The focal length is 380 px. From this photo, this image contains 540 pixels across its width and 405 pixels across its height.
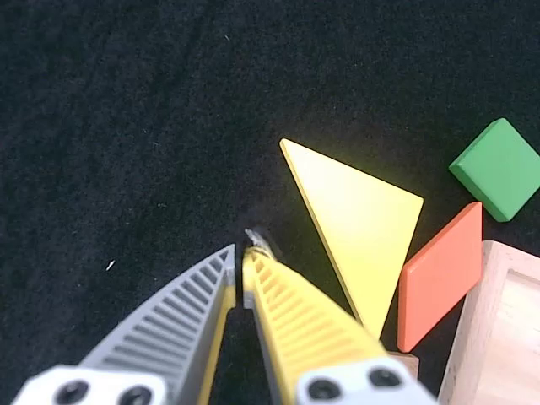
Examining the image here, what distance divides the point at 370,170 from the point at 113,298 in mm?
121

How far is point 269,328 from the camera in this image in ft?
0.312

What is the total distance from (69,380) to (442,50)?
0.197 metres

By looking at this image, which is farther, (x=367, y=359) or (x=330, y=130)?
(x=330, y=130)

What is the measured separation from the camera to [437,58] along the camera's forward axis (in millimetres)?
184

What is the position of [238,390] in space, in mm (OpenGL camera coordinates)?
(-9, -77, -154)

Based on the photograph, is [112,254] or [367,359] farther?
[112,254]

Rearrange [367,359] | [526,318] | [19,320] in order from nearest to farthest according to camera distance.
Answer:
[367,359]
[19,320]
[526,318]

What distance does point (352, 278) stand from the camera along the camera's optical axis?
159 millimetres

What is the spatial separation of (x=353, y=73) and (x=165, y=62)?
0.085 meters

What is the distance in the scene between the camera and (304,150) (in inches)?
6.44

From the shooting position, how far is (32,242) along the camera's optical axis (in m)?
0.152

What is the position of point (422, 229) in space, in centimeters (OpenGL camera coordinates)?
(7.2, -1.4, -17.2)

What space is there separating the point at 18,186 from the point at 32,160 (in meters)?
0.011

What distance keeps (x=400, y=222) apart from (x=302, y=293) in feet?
0.254

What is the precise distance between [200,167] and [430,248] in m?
0.104

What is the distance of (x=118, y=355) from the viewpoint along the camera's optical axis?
3.25 inches

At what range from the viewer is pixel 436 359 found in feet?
0.542

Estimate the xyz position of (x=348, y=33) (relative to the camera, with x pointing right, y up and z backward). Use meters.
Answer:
(0.041, 0.077, -0.180)

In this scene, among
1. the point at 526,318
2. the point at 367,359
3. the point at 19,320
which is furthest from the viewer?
the point at 526,318

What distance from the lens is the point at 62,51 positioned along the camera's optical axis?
0.537ft

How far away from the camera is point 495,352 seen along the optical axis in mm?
167
